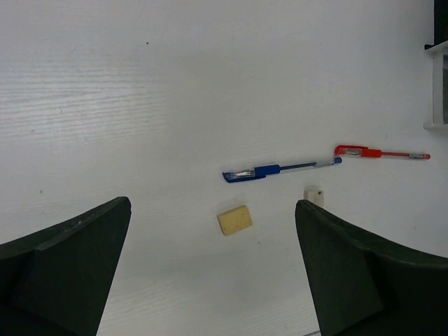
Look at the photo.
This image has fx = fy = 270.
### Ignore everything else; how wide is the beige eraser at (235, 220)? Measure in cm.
Looks like 2.3 cm.

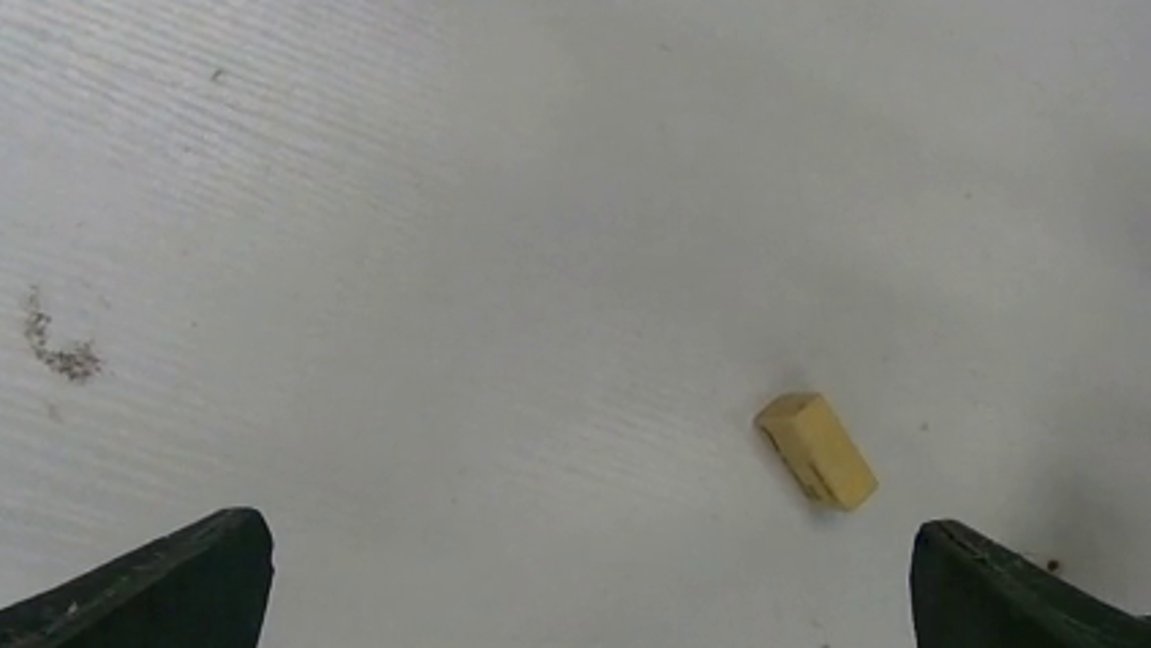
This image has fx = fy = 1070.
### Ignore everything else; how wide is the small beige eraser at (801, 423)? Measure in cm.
Looks like 1.9 cm.

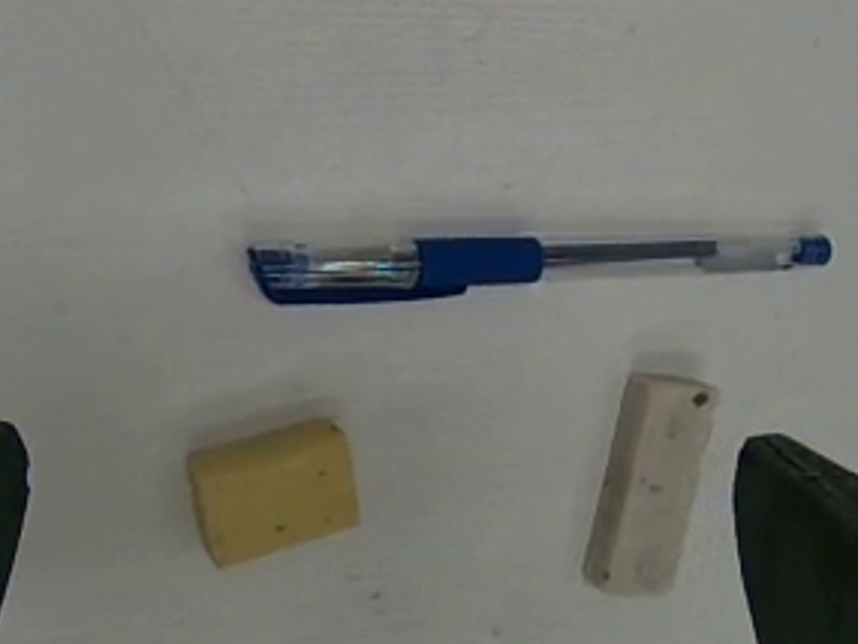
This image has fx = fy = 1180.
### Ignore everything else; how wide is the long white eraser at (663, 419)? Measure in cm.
Looks like 2.2 cm.

